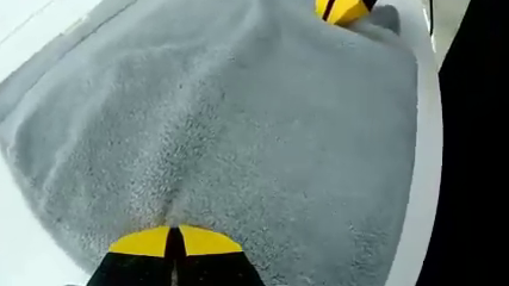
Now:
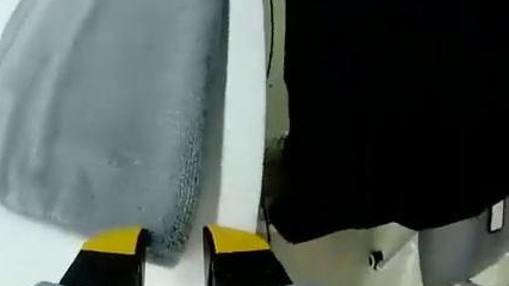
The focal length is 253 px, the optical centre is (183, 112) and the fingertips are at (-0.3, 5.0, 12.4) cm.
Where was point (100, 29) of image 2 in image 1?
[256, 54]
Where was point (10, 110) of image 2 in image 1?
[100, 97]
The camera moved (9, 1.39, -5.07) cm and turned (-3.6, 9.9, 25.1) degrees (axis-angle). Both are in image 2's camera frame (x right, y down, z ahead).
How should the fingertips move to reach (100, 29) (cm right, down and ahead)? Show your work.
In image 1: (256, 54)
Lens distortion: too large to triangulate
Estimated depth ≈ 22.9 cm
Right of the camera ≈ -8.1 cm
Down from the camera ≈ -8.2 cm
From the fingertips = (right, down, depth) - fingertips = (-8.1, -8.2, 22.9) - (-0.3, 5.0, 12.4) = (-7.8, -13.2, 10.5) cm
Between the fingers? no
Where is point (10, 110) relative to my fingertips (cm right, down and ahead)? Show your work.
In image 1: (100, 97)
Lens distortion: too large to triangulate
Estimated depth ≈ 22.5 cm
Right of the camera ≈ -18.6 cm
Down from the camera ≈ -0.3 cm
From the fingertips = (right, down, depth) - fingertips = (-18.6, -0.3, 22.5) - (-0.3, 5.0, 12.4) = (-18.3, -5.3, 10.1) cm
Between the fingers? no
